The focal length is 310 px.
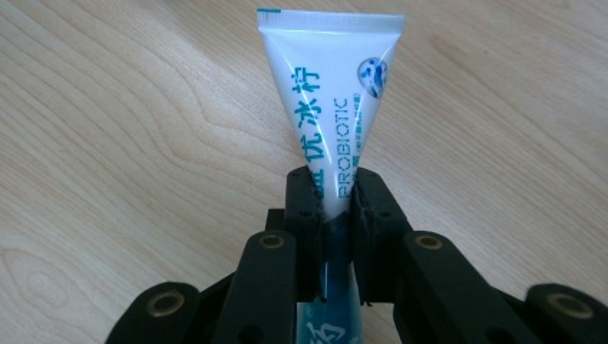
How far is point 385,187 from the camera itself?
0.09 m

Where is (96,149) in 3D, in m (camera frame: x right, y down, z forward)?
(-0.112, -0.013, 0.168)

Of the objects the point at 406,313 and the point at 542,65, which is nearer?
the point at 406,313

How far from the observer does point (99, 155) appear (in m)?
0.17

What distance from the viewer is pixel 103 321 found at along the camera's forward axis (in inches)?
6.18

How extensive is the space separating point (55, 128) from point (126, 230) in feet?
0.23

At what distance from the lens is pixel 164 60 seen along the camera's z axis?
0.567ft

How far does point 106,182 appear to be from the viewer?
6.52 inches

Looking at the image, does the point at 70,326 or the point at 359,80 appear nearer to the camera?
the point at 359,80

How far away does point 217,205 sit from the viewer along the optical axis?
0.532 feet

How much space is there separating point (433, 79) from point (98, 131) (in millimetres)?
184

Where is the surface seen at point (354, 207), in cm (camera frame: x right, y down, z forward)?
(1.5, 1.0, 9.2)

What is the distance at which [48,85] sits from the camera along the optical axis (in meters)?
0.17

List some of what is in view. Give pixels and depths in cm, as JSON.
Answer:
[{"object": "white toothpaste tube", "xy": [333, 93], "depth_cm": 8.5}]

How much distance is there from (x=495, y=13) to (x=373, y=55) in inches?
5.23

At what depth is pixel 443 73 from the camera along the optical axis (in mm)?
165

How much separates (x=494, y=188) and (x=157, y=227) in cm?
17.5
